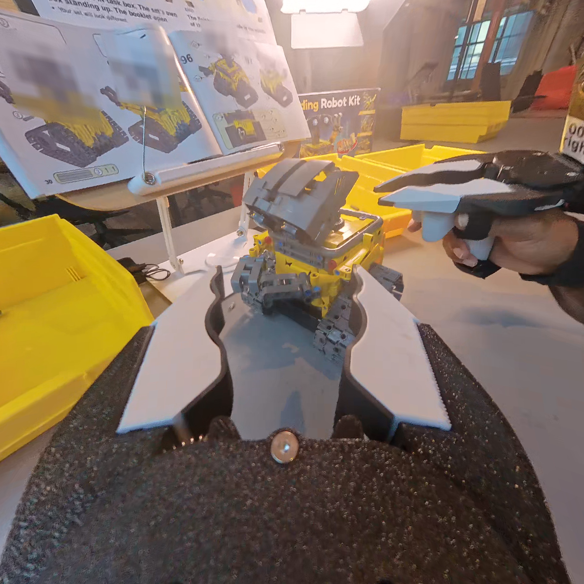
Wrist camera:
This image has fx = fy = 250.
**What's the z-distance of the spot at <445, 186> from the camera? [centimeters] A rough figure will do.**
About 22 cm.

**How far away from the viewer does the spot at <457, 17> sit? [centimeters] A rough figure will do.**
Close to 362 cm.

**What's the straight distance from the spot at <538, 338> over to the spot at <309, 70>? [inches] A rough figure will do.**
Best guess: 27 in.

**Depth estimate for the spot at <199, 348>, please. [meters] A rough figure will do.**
Somewhere near 0.08 m.

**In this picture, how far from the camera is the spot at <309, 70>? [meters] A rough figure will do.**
Its depth is about 0.58 m.

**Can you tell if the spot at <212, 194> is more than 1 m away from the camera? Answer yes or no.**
Yes

